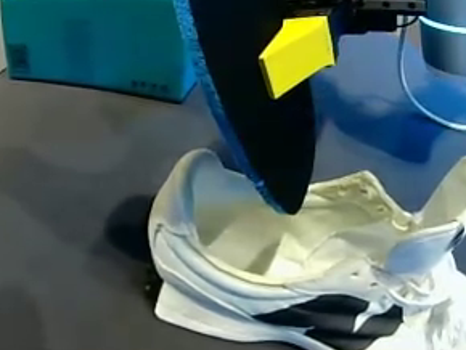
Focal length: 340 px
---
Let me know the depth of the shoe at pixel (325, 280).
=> Approx. 167 mm
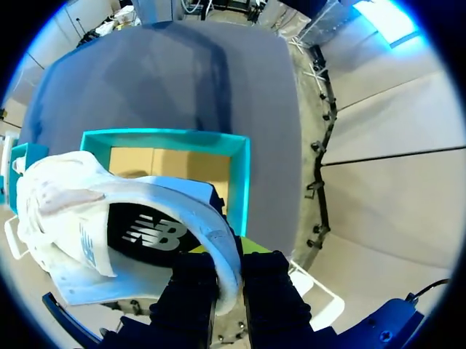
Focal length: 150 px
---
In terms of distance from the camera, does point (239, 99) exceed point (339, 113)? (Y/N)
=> N
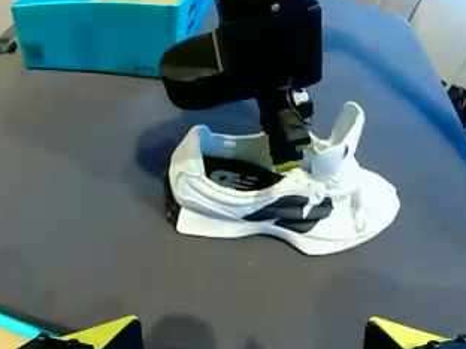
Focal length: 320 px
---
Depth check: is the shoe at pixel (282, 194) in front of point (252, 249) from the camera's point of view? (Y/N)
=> Y
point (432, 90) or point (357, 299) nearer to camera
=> Point (357, 299)
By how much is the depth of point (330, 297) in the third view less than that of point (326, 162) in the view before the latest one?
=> 872 mm
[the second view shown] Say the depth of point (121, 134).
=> Approx. 246 mm
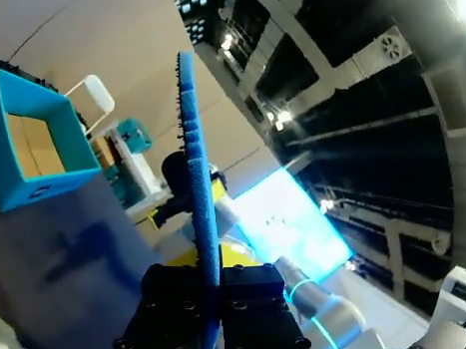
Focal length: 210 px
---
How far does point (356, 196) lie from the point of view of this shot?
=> Approx. 5340 mm
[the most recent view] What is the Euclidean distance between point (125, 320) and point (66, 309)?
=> Approx. 214 mm
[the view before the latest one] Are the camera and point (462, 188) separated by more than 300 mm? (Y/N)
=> Y
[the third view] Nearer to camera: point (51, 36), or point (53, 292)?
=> Point (53, 292)
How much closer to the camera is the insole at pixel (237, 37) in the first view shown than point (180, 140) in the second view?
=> 196 mm
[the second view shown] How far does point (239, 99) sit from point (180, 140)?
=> Approx. 243 mm
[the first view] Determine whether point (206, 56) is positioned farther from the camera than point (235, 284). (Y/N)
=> N
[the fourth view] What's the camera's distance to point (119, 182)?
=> Approx. 1730 mm
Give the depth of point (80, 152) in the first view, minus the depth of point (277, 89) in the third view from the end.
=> -122 mm
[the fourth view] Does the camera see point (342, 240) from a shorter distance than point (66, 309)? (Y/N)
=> N
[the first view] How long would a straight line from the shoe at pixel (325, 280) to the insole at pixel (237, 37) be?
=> Approx. 126 mm
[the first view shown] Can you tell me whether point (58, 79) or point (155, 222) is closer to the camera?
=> Point (155, 222)
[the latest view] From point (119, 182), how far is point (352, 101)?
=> Approx. 4668 mm
